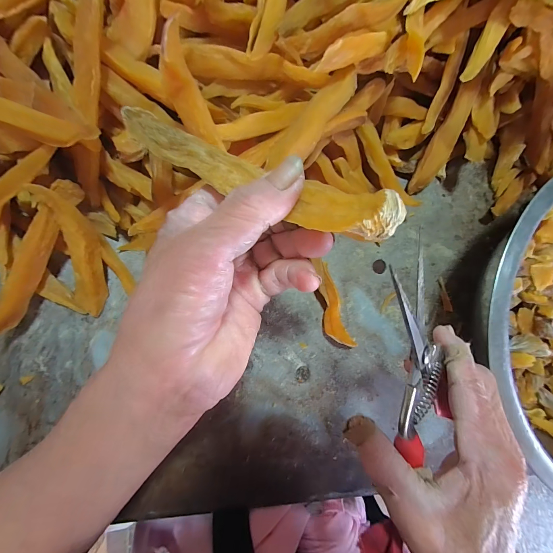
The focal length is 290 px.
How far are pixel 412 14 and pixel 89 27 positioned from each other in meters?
0.213

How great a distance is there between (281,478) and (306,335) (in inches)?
5.06

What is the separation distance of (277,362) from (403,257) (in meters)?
0.166

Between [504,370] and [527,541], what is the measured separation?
1606 millimetres

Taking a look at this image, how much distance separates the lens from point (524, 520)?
1137mm

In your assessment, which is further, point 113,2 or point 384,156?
point 384,156

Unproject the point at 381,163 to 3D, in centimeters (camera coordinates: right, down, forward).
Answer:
(9.8, -10.6, 26.9)

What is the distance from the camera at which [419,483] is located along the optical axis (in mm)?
148

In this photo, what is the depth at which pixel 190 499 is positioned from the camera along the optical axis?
0.807ft

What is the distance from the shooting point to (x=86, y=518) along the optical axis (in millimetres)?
144

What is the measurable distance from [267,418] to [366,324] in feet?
0.426

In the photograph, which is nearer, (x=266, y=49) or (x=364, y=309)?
(x=266, y=49)

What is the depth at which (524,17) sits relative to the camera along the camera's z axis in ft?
0.674

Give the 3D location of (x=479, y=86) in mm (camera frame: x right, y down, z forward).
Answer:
(187, -175, 263)

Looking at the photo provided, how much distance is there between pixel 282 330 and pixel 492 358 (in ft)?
0.541

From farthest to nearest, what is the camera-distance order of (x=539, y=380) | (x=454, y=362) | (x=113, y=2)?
(x=539, y=380)
(x=113, y=2)
(x=454, y=362)

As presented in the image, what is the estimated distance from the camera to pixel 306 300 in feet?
0.913

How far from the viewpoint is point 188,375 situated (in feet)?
0.393

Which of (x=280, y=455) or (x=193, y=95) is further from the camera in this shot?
(x=280, y=455)

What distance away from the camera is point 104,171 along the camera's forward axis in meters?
0.219

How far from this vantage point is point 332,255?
11.31 inches

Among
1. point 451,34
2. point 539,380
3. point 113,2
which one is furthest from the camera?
point 539,380

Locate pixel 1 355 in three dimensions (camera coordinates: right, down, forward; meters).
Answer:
(-0.221, 0.063, 0.231)
